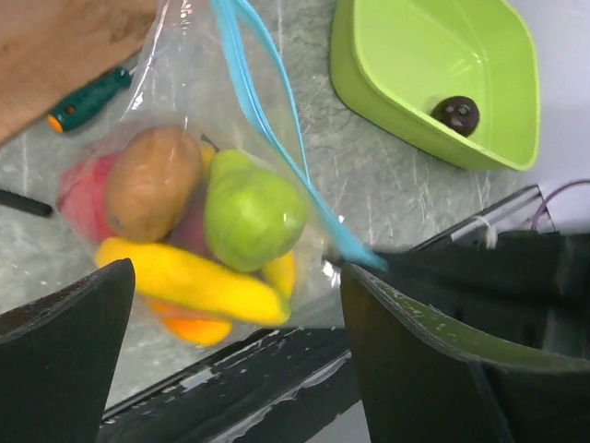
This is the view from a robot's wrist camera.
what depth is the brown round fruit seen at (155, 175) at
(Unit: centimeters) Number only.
24.6
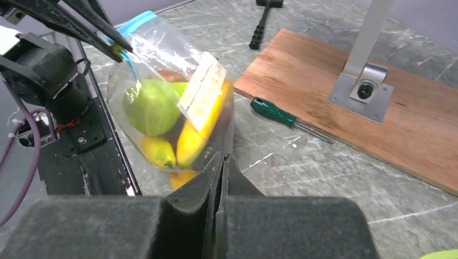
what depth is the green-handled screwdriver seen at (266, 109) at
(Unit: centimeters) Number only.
42.2
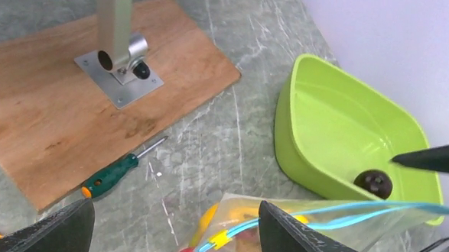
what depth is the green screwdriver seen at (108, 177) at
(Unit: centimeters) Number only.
41.1
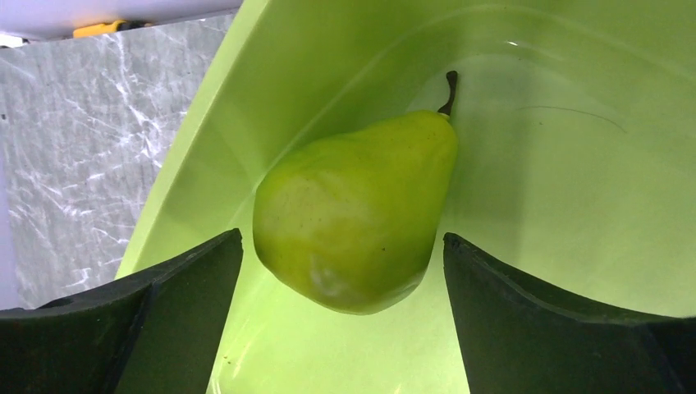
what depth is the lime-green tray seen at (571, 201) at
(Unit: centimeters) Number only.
13.6
